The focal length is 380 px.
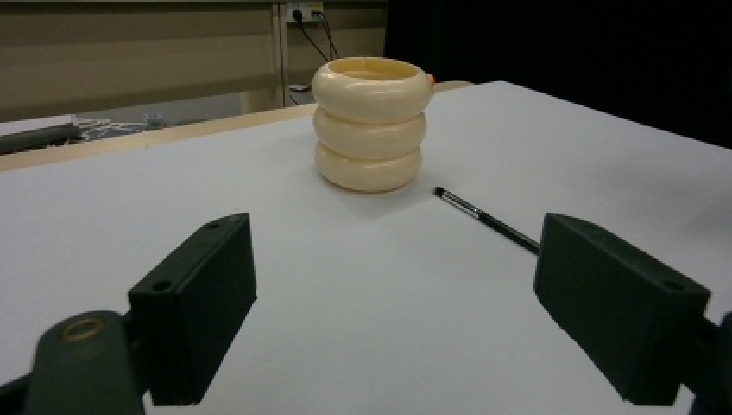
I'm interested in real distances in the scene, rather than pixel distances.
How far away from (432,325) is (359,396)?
0.204ft

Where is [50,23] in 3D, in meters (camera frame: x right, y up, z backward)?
(-1.036, 0.606, -1.224)

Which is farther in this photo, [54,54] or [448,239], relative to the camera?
[54,54]

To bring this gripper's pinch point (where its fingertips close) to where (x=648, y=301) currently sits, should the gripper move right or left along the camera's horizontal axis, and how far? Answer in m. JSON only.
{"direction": "right", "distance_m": 0.042}

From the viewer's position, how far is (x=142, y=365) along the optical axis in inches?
2.53

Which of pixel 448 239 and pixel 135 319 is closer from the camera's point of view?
pixel 135 319

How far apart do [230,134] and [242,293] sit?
1.270 ft

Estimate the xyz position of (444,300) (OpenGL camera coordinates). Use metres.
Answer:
(0.050, -0.059, -0.240)

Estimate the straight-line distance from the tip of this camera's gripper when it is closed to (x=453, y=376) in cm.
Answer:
12.0

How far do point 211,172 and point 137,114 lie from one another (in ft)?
7.098

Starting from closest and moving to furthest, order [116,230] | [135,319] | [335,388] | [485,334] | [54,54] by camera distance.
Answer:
[135,319], [335,388], [485,334], [116,230], [54,54]

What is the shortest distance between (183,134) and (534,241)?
42.6 cm

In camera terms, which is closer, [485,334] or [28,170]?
[485,334]

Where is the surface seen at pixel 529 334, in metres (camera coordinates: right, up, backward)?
(0.096, -0.075, -0.221)

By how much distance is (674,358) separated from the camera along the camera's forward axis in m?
0.068

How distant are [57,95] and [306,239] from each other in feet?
5.052

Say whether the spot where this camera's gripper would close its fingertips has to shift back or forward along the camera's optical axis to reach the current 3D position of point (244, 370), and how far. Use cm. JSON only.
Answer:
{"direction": "forward", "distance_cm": 7.7}

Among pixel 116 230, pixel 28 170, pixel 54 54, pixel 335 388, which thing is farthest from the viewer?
pixel 54 54

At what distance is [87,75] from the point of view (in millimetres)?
1343

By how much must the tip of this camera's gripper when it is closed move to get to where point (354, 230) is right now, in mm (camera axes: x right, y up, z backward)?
(-19, -11, -182)

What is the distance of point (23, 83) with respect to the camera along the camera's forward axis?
125.4 centimetres

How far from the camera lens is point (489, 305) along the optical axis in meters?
0.238

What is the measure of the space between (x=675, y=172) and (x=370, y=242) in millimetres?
387

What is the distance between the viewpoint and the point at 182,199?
318 millimetres

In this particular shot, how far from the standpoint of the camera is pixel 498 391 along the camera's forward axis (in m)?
0.189

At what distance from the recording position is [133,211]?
298mm

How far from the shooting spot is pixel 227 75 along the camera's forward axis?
1.631m
